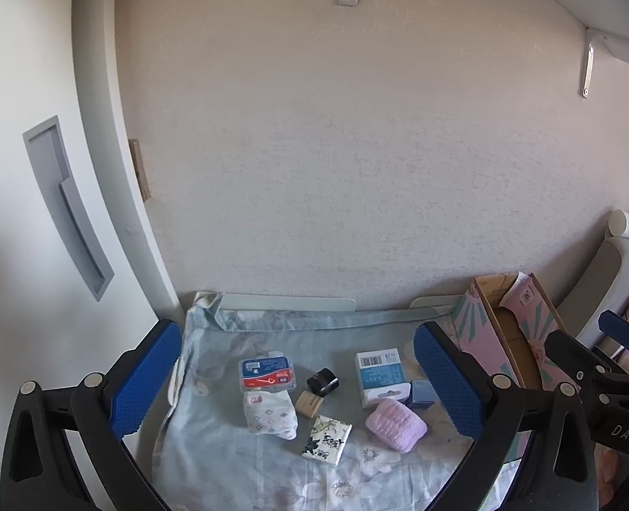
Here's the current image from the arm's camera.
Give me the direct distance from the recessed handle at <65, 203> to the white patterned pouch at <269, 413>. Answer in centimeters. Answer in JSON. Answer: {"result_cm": 34.1}
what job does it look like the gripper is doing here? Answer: it looks like it's about to pick up the small items on the cloth, maybe to put them in the open box.
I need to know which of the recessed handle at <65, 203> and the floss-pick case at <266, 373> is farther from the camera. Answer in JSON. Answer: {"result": "floss-pick case"}
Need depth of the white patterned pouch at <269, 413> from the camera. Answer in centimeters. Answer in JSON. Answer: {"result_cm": 30.8}
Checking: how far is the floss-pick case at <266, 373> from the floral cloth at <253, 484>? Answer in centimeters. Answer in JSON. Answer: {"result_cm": 16.2}
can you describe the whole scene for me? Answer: a black gripper with blue pads is held over a pale blue floral cloth with a handful of small items on it, including little boxes, a purple bundle and a patterned packet. an open cardboard box with pink and teal sides sits on the right. behind it all is a plain beige wall, with a white door-like panel on the left.
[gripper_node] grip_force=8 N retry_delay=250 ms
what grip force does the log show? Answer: 8 N
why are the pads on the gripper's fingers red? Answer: they're not red, the pads are blue.
